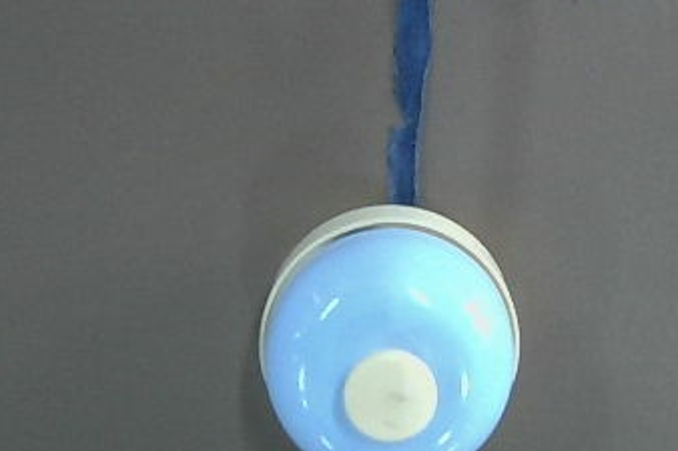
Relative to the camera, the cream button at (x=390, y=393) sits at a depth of 19.8 centimeters.
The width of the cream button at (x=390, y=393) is 2.0 centimeters.
